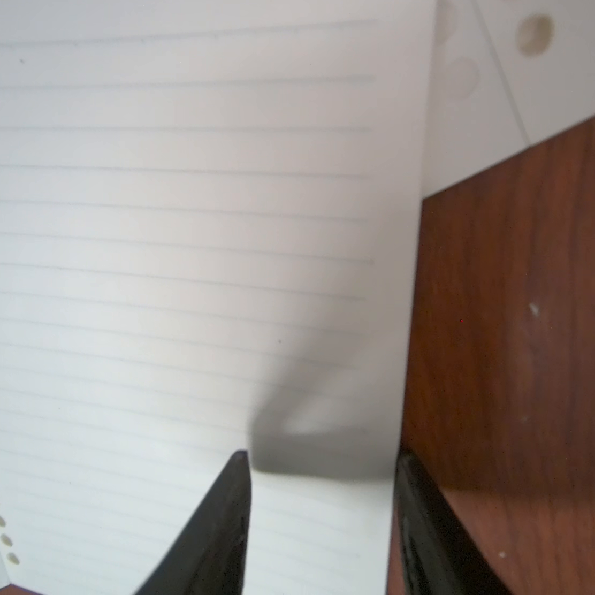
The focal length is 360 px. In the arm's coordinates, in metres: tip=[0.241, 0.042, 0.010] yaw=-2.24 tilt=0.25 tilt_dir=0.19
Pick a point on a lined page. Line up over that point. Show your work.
Lined page: at (141, 132)
Spot straight below the gripper: (336, 469)
Gap right in the image ≈ -0.043 m
Gap up in the image ≈ 0.080 m
Image right, in the arm's axes = (cos(yaw), sin(yaw)) = (cos(-2.24), sin(-2.24)) = (-0.620, -0.784)
Image up, in the arm's axes = (-sin(yaw), cos(yaw)) = (0.784, -0.620)
Move = gap right * image right + gap up * image up = -0.043 * (-0.620, -0.784) + 0.080 * (0.784, -0.620) = (0.089, -0.016) m
Target = tip + move = (0.241, 0.042) + (0.089, -0.016) = (0.330, 0.026) m
Distance to move = sqrt(0.089^2 + (-0.016)^2) = 0.090 m
Lined up already (within 0.02 m)? 0.090 >= 0.02, so no
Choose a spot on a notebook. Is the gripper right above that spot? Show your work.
Notebook: at (562, 31)
Spot straight below the gripper: (336, 469)
Gap right in the image ≈ 0.037 m
Gap up in the image ≈ 0.095 m
Image right, in the arm's axes = (cos(yaw), sin(yaw)) = (cos(-2.24), sin(-2.24)) = (-0.620, -0.784)
Image up, in the arm's axes = (-sin(yaw), cos(yaw)) = (0.784, -0.620)
Move = gap right * image right + gap up * image up = 0.037 * (-0.620, -0.784) + 0.095 * (0.784, -0.620) = (0.052, -0.088) m
Target = tip + move = (0.241, 0.042) + (0.052, -0.088) = (0.293, -0.046) m
Distance to move = sqrt(0.052^2 + (-0.088)^2) = 0.102 m
Lined up (within 0.02 m)? 0.102 >= 0.02, so no
